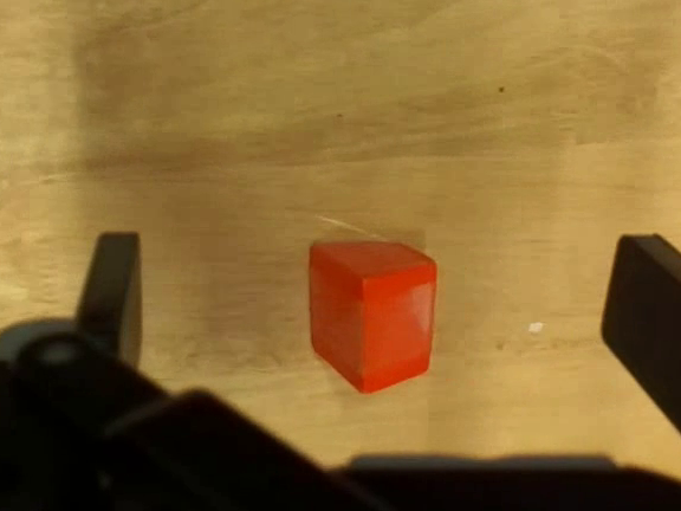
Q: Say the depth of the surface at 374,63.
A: 11.5 inches
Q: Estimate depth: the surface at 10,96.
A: 10.8 inches
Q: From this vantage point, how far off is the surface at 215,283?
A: 12.0 inches
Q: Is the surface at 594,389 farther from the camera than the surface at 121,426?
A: Yes
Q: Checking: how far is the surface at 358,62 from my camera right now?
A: 11.5 inches
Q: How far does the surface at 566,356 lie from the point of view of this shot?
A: 13.2 inches
